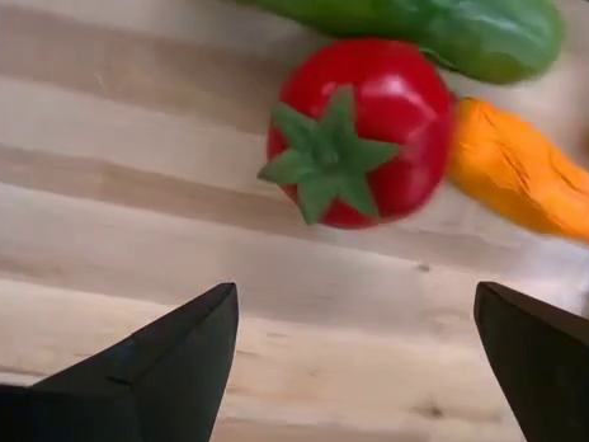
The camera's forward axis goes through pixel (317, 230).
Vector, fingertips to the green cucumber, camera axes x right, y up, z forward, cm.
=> (3.4, 9.5, 4.5)
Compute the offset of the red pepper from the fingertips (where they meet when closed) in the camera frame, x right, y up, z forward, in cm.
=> (-0.3, 5.0, 1.8)
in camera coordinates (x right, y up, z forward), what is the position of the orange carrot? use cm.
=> (9.0, 2.2, 17.7)
